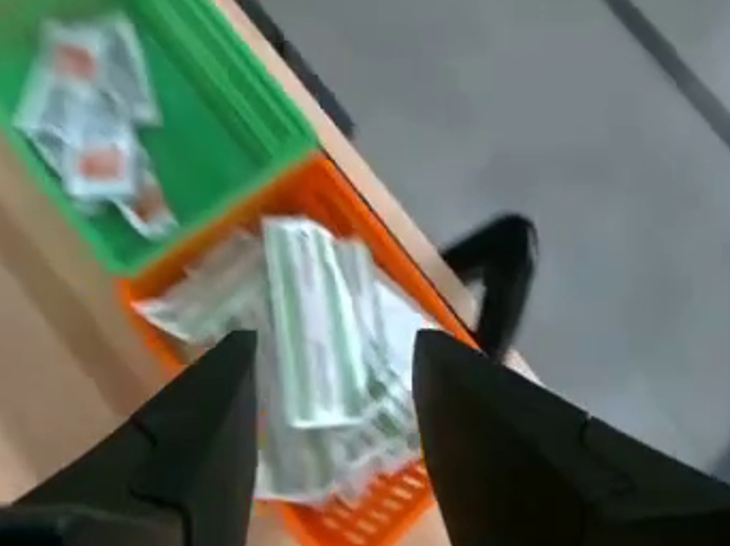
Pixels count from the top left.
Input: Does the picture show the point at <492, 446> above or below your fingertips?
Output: Below.
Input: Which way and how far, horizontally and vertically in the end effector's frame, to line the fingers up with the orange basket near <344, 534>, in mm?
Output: Right 15 millimeters, then down 153 millimeters.
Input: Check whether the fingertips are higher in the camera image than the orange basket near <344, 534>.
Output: Yes.
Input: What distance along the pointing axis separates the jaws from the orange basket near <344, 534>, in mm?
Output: 121 millimeters.
